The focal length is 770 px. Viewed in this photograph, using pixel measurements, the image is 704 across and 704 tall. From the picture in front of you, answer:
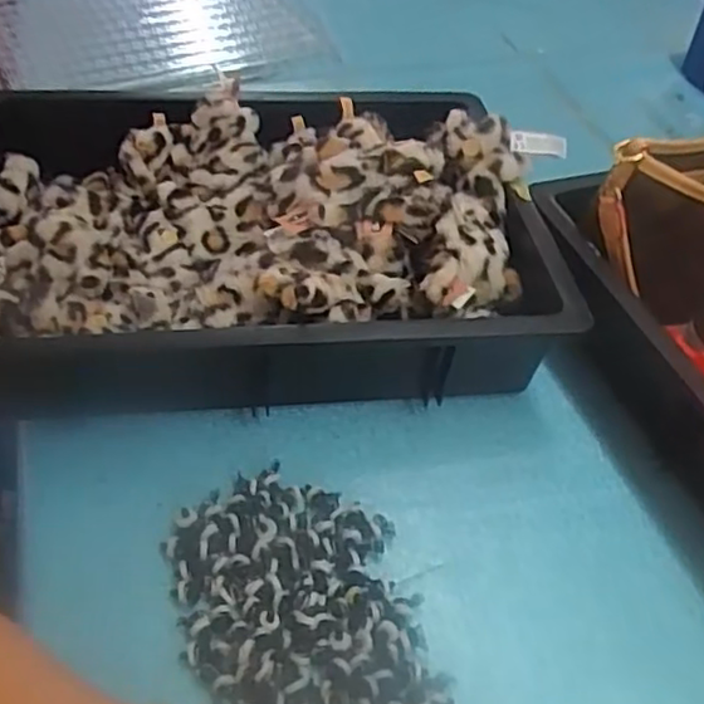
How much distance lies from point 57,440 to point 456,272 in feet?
0.98

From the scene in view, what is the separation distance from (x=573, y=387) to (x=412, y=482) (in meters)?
0.14

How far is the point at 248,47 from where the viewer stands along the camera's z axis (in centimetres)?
83.2

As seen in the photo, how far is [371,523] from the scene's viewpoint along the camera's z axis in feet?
1.63

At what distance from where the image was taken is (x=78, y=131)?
62.6 cm

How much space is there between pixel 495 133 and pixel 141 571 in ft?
1.34

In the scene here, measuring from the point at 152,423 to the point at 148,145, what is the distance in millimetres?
237

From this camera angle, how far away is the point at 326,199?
1.851 feet

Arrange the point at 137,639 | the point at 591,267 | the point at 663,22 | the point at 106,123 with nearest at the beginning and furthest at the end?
the point at 137,639 < the point at 591,267 < the point at 106,123 < the point at 663,22

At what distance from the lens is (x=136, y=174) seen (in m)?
0.61

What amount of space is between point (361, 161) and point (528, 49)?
1.649 ft

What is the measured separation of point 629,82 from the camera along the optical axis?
3.155ft

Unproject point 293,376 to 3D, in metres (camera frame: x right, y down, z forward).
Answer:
(-0.039, 0.016, 0.505)

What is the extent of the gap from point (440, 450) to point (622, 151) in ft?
0.80

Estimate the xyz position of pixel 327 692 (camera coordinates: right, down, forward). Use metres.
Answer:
(-0.014, 0.183, 0.425)

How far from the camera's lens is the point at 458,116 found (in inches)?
23.69

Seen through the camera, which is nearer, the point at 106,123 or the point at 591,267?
the point at 591,267

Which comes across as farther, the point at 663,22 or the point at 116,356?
the point at 663,22

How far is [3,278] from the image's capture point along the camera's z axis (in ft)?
1.84

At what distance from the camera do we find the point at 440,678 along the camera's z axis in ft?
1.44

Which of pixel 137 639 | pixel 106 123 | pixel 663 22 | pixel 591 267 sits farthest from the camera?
pixel 663 22

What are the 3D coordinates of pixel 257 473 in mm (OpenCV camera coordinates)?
(-63, 80, 508)
